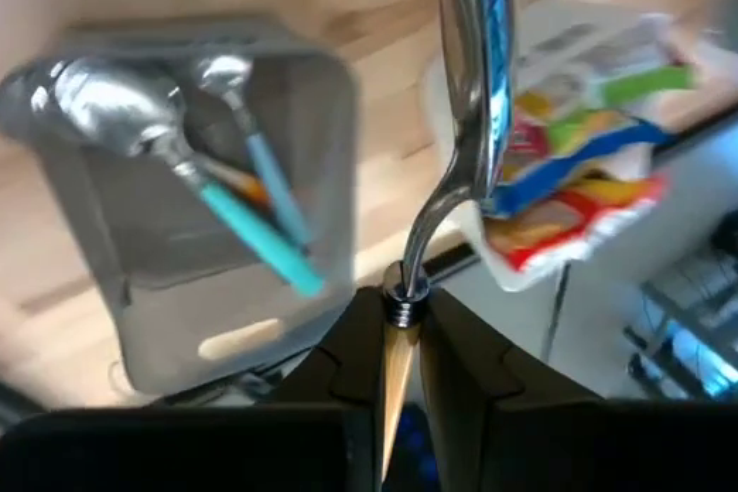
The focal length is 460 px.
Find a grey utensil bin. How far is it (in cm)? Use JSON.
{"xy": [190, 287], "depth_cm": 33.8}
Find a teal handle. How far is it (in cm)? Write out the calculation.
Pixel: (272, 246)
Edge pixels: (202, 187), (320, 290)
Size in pixels = √((320 - 202)² + (290 - 187)²) = 157 px
Actual size ≈ 10.5 cm
Depth = focal length × actual size / size in pixels = 460 × 10.5 / 157 = 30.8 cm
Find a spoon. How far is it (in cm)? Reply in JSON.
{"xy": [221, 72], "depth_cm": 24.6}
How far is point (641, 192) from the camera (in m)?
0.298
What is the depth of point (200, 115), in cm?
26.1
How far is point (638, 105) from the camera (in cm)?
26.1
